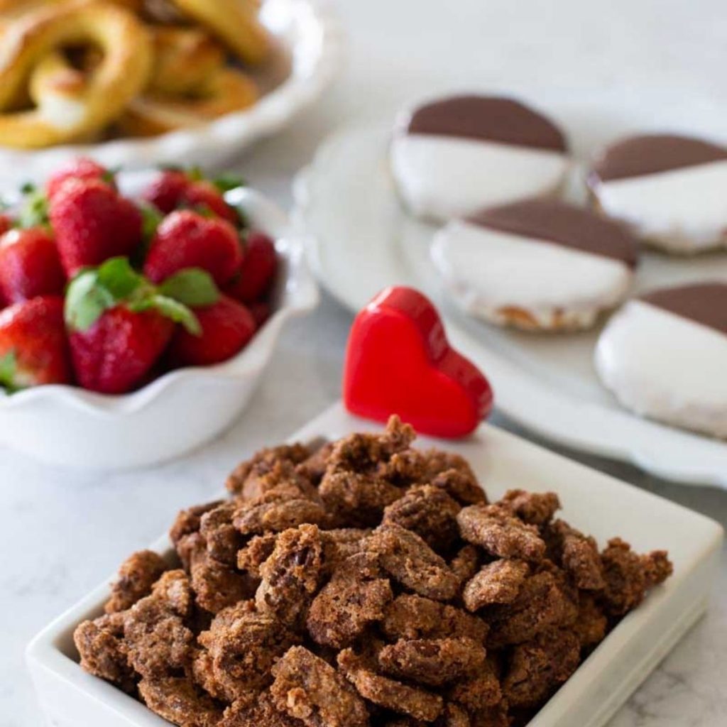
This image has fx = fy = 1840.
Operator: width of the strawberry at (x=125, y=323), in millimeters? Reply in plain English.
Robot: A gripper closing on the strawberry at (x=125, y=323) needs an opening of about 35 mm.
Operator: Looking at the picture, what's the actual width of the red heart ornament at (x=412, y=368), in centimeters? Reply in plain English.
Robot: To fit around the red heart ornament at (x=412, y=368), the fingers should spread 4.9 cm.
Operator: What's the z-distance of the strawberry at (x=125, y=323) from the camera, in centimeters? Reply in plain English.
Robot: Measured from the camera, the strawberry at (x=125, y=323) is 54.9 cm away.
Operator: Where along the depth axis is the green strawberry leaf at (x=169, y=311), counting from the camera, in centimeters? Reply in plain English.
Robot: From where the picture was taken, the green strawberry leaf at (x=169, y=311) is about 55.3 cm away.
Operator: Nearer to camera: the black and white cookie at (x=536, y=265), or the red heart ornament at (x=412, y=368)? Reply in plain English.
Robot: For the black and white cookie at (x=536, y=265) versus the red heart ornament at (x=412, y=368), closer to the camera is the red heart ornament.
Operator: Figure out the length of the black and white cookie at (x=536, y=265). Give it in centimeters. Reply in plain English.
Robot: The span of the black and white cookie at (x=536, y=265) along its longest direction is 7.0 cm.
